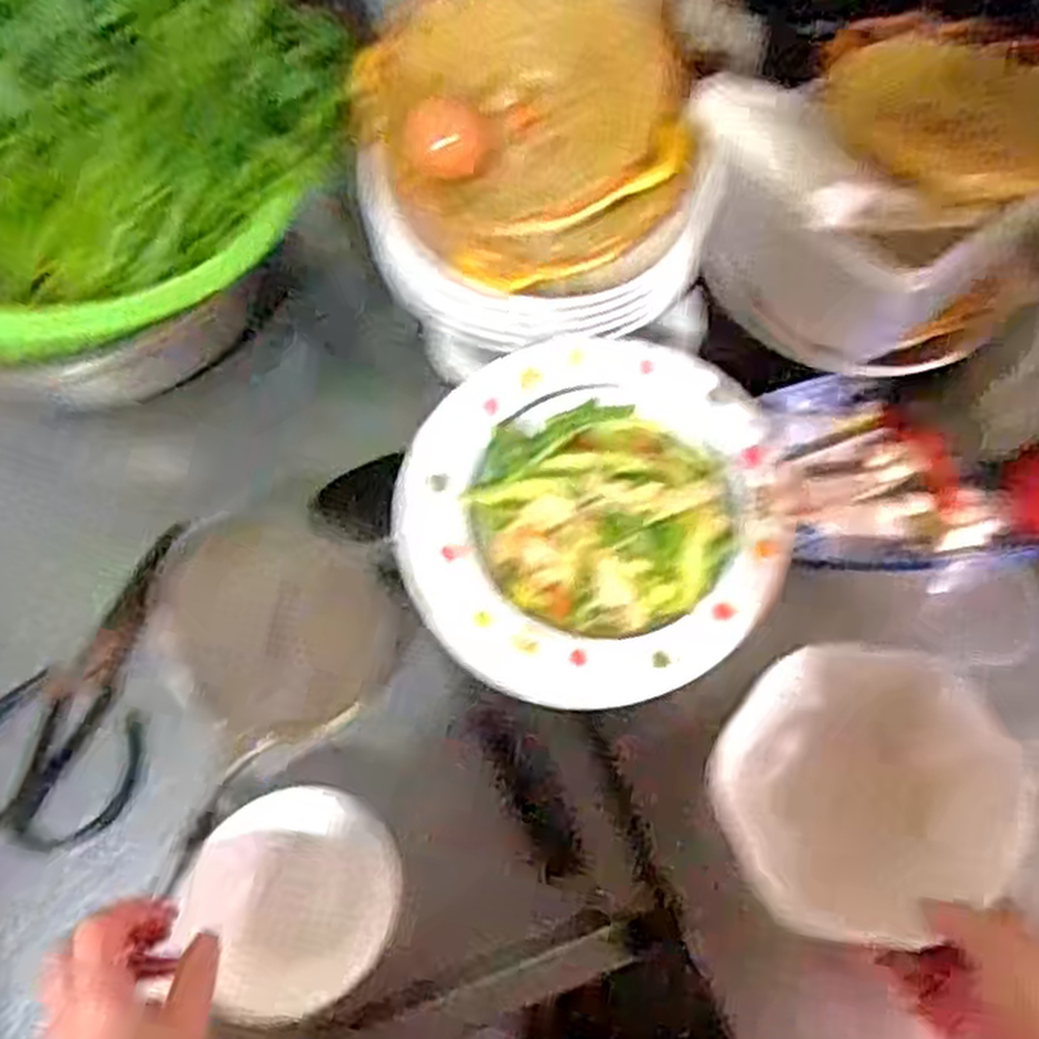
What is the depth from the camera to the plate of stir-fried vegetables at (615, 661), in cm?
54.7
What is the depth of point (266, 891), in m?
0.537
